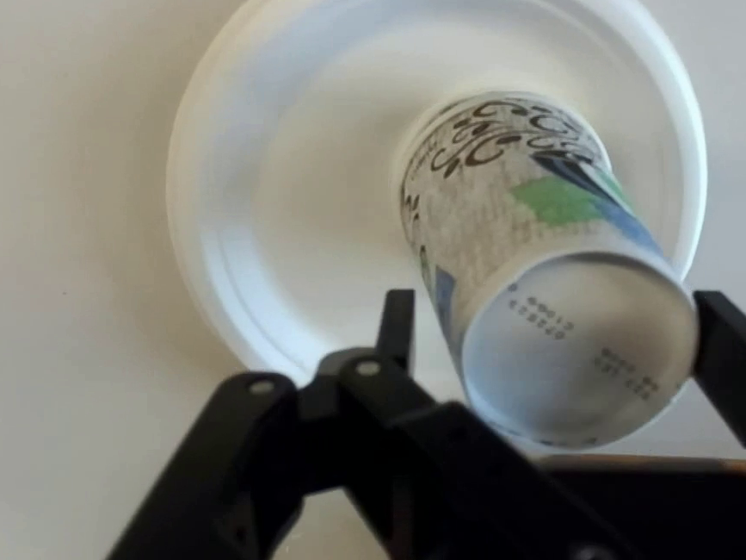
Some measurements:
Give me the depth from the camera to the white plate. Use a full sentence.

In this image, the depth of the white plate is roughly 249 mm.

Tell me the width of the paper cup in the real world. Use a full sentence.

From the image, the width of the paper cup is estimated at 59 mm.

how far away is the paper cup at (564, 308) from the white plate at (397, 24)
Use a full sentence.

Taking depth into account, the white plate at (397, 24) and the paper cup at (564, 308) are 149 mm apart.

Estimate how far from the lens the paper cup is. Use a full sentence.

Relative to the camera, the paper cup sits at a depth of 153 mm.

